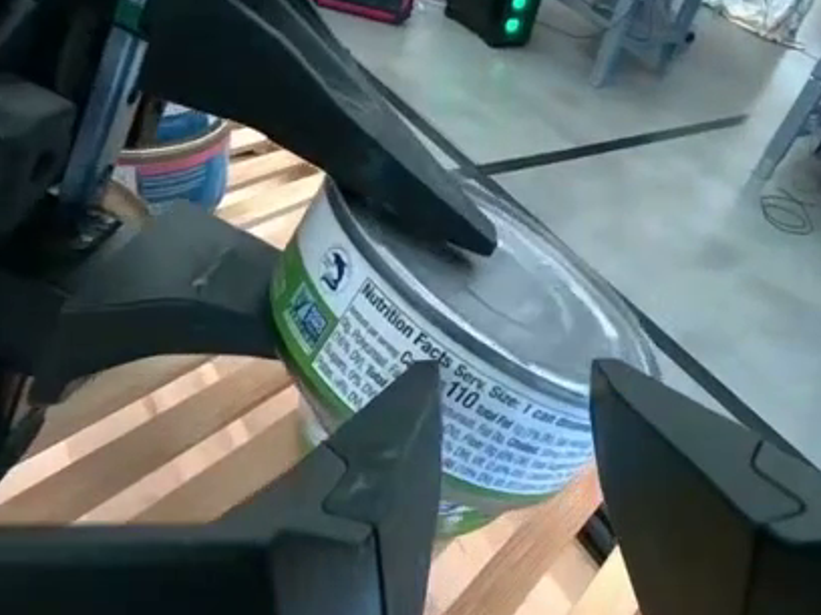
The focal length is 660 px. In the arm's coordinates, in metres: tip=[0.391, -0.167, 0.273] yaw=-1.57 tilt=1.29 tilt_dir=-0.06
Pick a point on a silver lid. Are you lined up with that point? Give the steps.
Silver lid: pixel (558, 318)
Where the gripper would land if it went straight down: (494, 432)
Offset right in the image ~ 0.014 m
Offset up in the image ~ 0.028 m
Image right, in the arm's axes = (cos(yaw), sin(yaw)) = (cos(-1.57), sin(-1.57)) = (0.001, -1.000)
Image up, in the arm's axes = (-sin(yaw), cos(yaw)) = (1.000, 0.001)
Move = offset right * image right + offset up * image up = 0.014 * (0.001, -1.000) + 0.028 * (1.000, 0.001) = (0.028, -0.014) m
Goal = tip + move = (0.391, -0.167) + (0.028, -0.014) = (0.419, -0.181) m
Length of the move = sqrt(0.028**2 + (-0.014)**2) = 0.031 m
Lined up (within 0.02 m)? 0.031 >= 0.02, so no
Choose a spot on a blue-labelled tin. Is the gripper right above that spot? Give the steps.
Blue-labelled tin: pixel (176, 155)
Where the gripper would land if it went straight down: (494, 432)
Offset right in the image ~ -0.107 m
Offset up in the image ~ 0.160 m
Image right, in the arm's axes = (cos(yaw), sin(yaw)) = (cos(-1.57), sin(-1.57)) = (0.001, -1.000)
Image up, in the arm's axes = (-sin(yaw), cos(yaw)) = (1.000, 0.001)
Move = offset right * image right + offset up * image up = -0.107 * (0.001, -1.000) + 0.160 * (1.000, 0.001) = (0.160, 0.107) m
Goal = tip + move = (0.391, -0.167) + (0.160, 0.107) = (0.551, -0.060) m
Length of the move = sqrt(0.160**2 + 0.107**2) = 0.192 m
Lined up (within 0.02 m)? 0.192 >= 0.02, so no
